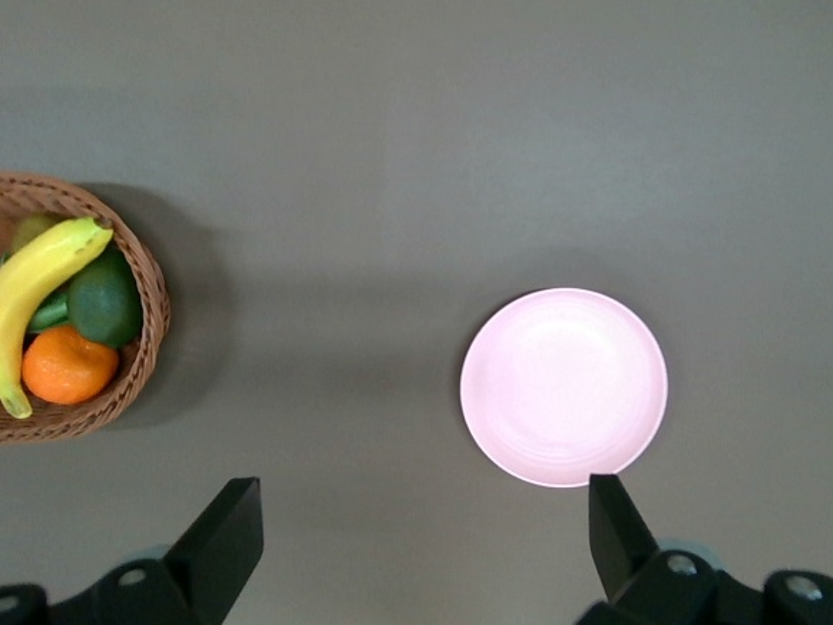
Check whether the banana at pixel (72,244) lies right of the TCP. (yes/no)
No.
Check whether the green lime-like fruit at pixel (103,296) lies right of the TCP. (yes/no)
No.
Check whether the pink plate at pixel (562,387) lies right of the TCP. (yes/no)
Yes.
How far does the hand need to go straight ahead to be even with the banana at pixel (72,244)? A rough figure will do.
30 cm.
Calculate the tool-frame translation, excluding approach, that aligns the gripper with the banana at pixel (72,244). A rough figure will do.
31 cm left, 6 cm up.
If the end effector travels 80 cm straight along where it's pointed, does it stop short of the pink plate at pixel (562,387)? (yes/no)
No.
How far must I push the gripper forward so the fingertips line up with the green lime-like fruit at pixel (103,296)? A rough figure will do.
32 cm.
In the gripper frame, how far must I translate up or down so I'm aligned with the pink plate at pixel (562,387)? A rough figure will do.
9 cm down.
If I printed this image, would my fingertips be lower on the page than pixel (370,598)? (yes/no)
No.
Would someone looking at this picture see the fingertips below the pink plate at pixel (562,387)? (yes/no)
Yes.
